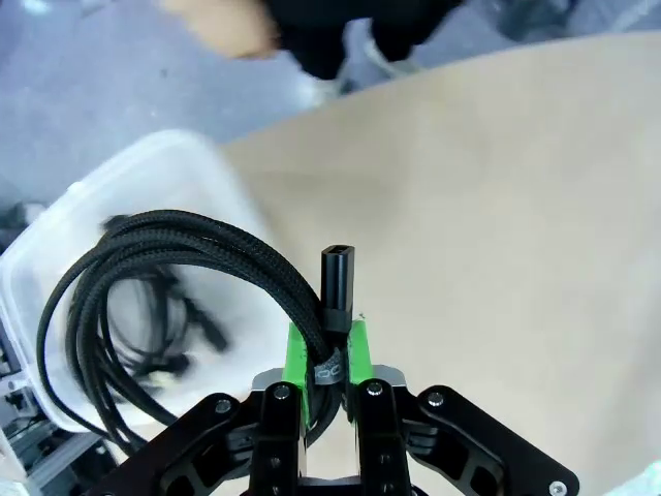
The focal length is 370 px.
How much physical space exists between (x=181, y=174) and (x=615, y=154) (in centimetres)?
46.9

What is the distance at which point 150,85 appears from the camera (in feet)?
4.303

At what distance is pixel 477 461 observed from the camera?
0.283 ft

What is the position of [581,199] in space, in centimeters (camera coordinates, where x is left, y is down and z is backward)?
(-26.7, -5.7, -33.2)

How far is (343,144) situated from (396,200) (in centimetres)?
7.6

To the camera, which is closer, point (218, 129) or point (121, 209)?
point (121, 209)

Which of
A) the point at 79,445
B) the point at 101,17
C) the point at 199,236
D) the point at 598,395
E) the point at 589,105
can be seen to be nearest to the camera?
the point at 199,236

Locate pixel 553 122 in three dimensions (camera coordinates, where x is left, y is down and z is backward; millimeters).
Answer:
(-234, -138, -328)

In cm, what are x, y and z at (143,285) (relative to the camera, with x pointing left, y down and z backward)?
(19.6, 3.3, -36.0)

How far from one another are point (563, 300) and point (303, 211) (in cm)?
29.3

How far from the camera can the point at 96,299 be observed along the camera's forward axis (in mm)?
144

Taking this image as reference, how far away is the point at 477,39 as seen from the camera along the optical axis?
111.6 centimetres

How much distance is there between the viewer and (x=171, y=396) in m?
0.382

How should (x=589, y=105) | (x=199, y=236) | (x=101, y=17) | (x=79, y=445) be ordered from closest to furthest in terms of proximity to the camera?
(x=199, y=236) → (x=589, y=105) → (x=79, y=445) → (x=101, y=17)

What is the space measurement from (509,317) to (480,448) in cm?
30.9

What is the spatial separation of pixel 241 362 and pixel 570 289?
0.370 metres

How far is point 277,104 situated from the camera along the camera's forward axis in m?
1.254

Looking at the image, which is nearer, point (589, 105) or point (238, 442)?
point (238, 442)

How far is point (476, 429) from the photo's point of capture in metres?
0.091

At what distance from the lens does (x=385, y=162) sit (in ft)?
1.168

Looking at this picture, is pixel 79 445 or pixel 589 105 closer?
pixel 589 105

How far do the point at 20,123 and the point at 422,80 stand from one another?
2.134 meters

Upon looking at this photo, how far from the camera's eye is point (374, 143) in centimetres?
35.5
